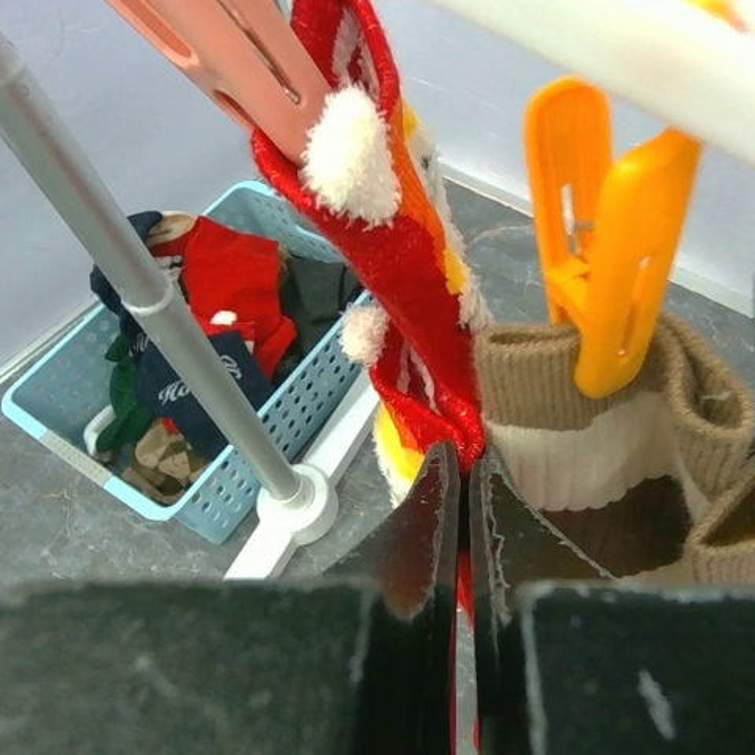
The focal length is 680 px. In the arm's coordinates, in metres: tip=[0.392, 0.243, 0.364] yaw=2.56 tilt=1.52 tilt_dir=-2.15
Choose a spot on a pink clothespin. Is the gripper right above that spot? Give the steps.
Pink clothespin: at (225, 40)
Where the gripper would land: (467, 456)
Gap right in the picture ≈ -0.022 m
Gap up in the picture ≈ 0.013 m
Picture right, in the arm's axes = (cos(yaw), sin(yaw)) = (cos(2.56), sin(2.56)) = (-0.836, 0.549)
Picture up, in the arm's axes = (-sin(yaw), cos(yaw)) = (-0.549, -0.836)
Move = gap right × picture right + gap up × picture up = -0.022 × (-0.836, 0.549) + 0.013 × (-0.549, -0.836) = (0.011, -0.023) m
New position = tip + move = (0.392, 0.243) + (0.011, -0.023) = (0.403, 0.220) m
Distance to move = √(0.011² + (-0.023)²) = 0.025 m
Lined up (within 0.02 m)? 0.025 ≥ 0.02, so no
